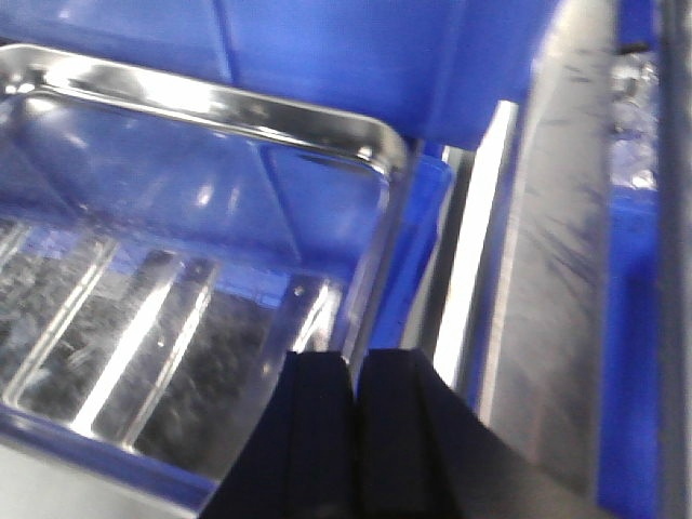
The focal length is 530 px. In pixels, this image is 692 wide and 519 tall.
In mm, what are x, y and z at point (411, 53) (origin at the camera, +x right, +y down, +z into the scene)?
(28, -81, 229)

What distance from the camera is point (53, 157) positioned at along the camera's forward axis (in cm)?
30.6

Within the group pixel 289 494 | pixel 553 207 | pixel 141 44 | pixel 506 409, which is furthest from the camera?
pixel 141 44

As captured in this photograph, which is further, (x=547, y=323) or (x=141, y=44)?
(x=141, y=44)

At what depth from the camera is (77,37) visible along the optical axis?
0.950 feet

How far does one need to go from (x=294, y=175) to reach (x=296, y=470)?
0.238 metres

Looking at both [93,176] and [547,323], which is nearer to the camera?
[547,323]

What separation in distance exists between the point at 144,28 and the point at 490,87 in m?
0.172

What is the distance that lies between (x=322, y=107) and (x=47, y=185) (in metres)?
0.173

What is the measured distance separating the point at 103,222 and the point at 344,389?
24.5cm

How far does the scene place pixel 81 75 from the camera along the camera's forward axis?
299 millimetres

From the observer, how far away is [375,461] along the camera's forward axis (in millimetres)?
82

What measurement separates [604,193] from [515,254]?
0.052 meters

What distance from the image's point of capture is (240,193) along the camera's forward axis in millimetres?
303

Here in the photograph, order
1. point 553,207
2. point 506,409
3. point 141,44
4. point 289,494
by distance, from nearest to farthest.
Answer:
point 289,494
point 506,409
point 553,207
point 141,44

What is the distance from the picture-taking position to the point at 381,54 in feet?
0.778

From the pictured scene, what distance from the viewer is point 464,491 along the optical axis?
69 millimetres

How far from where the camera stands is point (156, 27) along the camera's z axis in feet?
0.870

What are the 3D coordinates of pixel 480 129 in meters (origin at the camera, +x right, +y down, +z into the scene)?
(0.065, -0.055, 0.258)

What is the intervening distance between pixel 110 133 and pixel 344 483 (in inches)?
11.51

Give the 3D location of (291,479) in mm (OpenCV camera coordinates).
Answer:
(-8, 34, 78)

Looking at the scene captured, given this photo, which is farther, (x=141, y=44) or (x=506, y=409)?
(x=141, y=44)

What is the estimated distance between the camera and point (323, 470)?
0.080 meters
